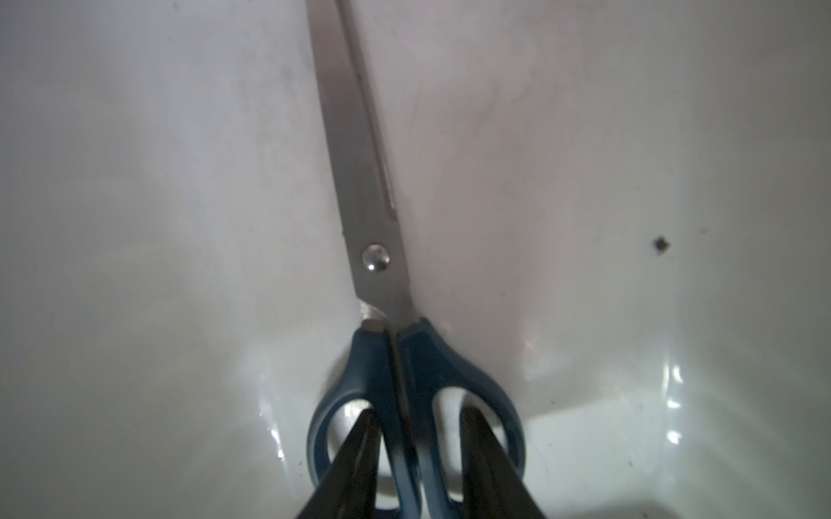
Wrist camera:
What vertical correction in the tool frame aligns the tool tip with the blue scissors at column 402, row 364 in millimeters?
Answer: 20 mm up.
